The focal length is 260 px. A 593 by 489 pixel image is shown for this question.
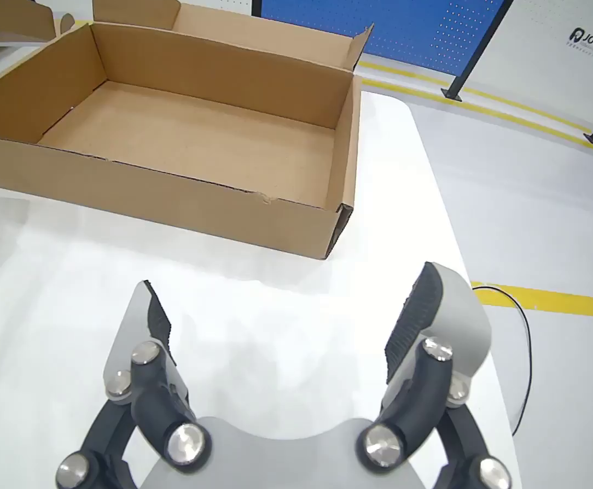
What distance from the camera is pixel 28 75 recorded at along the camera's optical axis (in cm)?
24.1

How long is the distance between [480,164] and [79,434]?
207.4 cm

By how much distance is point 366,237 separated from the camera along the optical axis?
0.260 meters

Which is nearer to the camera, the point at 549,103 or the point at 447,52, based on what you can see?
the point at 447,52

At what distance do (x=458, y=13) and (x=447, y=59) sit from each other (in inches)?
10.26

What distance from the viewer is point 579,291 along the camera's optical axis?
1.199m

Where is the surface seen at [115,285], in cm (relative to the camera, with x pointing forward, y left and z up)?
(18.9, 13.2, -3.2)

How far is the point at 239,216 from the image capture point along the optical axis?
207 millimetres

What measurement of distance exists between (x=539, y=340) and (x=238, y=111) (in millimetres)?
1428

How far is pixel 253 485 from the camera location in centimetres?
4.9

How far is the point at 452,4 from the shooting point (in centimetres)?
142.9

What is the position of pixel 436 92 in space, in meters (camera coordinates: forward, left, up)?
(1.925, -1.032, 1.112)

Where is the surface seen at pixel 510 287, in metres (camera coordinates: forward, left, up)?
(1.150, -0.965, -0.203)

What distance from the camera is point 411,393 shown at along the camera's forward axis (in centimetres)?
6.7

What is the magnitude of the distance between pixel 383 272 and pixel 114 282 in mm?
216

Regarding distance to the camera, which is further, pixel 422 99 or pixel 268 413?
pixel 422 99

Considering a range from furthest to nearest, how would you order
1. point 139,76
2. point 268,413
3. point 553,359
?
point 553,359 > point 139,76 > point 268,413

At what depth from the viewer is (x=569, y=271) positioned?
126.0cm

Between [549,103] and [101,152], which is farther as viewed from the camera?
[549,103]

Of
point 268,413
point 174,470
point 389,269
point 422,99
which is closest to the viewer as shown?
point 174,470

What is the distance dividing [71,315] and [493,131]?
2.500 meters

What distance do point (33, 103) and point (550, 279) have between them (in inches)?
71.10

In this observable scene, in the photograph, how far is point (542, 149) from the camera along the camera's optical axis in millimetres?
1894
